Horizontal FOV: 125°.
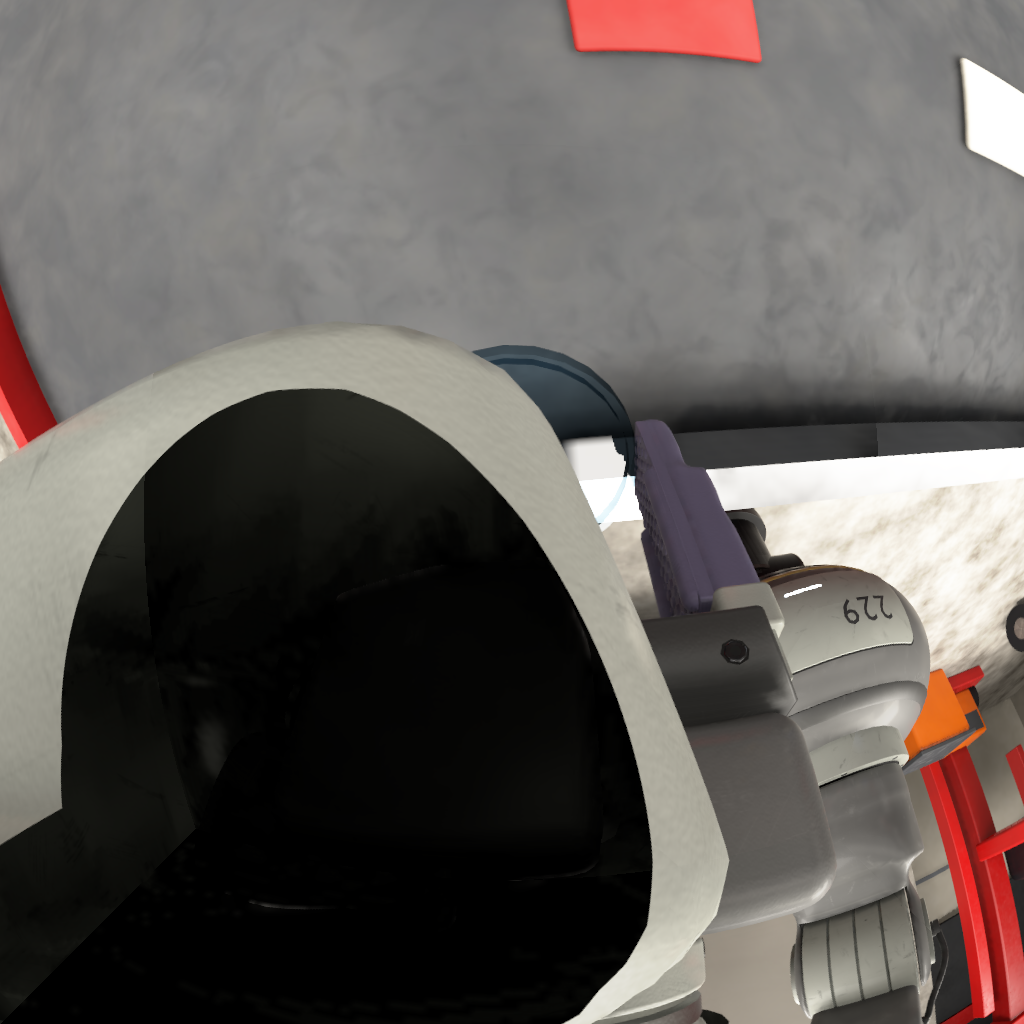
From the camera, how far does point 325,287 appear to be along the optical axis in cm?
23.3

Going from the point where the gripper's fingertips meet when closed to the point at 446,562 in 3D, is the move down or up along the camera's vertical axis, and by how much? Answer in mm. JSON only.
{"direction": "down", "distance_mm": 21}

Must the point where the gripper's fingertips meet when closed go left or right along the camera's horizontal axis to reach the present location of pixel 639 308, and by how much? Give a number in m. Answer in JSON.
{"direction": "right", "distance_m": 0.070}

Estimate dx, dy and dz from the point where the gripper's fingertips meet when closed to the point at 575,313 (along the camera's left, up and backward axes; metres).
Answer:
(-0.034, 0.096, -0.086)

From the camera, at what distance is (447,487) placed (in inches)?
1.67

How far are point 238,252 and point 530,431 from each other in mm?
291

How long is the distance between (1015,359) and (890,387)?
0.165 metres

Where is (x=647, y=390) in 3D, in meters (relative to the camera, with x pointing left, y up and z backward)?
(-0.083, 0.074, -0.272)

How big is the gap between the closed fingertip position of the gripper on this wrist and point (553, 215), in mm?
150

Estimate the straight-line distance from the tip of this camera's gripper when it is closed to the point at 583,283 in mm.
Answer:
138

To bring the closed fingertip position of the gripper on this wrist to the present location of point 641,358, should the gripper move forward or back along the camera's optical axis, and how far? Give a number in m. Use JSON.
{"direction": "forward", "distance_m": 0.101}

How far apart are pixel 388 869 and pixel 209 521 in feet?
0.140

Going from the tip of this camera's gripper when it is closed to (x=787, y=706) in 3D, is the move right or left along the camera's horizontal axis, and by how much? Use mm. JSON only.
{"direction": "right", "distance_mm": 39}

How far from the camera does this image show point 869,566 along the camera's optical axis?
1.666 meters

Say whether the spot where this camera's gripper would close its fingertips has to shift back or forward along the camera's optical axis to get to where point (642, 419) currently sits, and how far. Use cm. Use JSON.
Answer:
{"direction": "forward", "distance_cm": 12.7}

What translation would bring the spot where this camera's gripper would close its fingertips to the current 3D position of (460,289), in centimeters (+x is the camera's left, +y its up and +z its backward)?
(3.0, 10.7, -7.9)

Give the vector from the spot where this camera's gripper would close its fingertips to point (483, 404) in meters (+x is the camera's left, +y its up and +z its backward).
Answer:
(0.003, -0.010, 0.135)

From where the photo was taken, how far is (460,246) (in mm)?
221

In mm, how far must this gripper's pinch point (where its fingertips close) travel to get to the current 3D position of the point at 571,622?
113

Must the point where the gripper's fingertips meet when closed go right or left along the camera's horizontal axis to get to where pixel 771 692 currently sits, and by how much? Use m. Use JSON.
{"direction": "right", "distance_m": 0.036}
